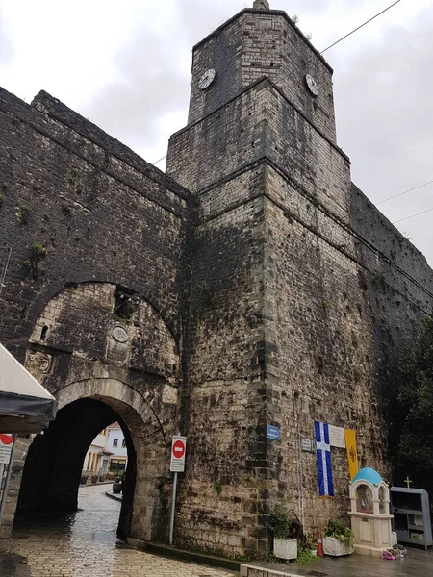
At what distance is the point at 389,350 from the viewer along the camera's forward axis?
14055mm

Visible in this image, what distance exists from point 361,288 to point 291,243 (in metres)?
3.89

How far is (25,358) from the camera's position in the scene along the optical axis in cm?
797

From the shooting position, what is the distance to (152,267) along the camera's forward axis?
10.9 m

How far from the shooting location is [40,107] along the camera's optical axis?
962 centimetres

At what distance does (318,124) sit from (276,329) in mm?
7838

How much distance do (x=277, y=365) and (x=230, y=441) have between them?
6.00 feet

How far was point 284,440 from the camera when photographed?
878 centimetres

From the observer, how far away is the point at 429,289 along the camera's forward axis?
19469 mm

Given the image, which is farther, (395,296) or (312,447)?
(395,296)

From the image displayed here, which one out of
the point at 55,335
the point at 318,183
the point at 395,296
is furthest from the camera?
the point at 395,296

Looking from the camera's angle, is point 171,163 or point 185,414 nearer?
point 185,414

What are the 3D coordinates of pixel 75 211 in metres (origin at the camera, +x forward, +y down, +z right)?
(9.62, -1.70, -3.09)

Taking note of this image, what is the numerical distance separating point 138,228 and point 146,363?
330 cm

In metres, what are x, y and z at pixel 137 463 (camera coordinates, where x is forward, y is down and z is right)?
(10.00, 3.97, -1.81)

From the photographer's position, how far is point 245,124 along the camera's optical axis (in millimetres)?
12031

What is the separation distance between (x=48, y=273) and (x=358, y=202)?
35.1ft

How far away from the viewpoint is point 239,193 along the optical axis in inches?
444

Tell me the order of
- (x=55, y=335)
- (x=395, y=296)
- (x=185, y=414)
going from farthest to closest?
(x=395, y=296) → (x=185, y=414) → (x=55, y=335)

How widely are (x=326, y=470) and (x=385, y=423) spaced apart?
3730mm

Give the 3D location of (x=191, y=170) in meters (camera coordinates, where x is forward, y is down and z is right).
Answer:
(13.23, -3.55, -0.77)

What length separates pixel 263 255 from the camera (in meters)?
9.94
